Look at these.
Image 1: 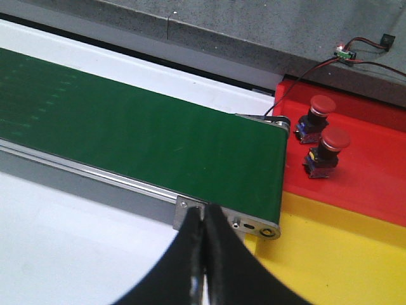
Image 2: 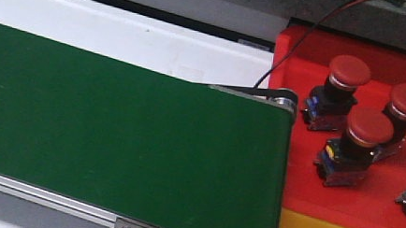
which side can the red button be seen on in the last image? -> Right.
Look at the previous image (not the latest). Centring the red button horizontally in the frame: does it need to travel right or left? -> Left.
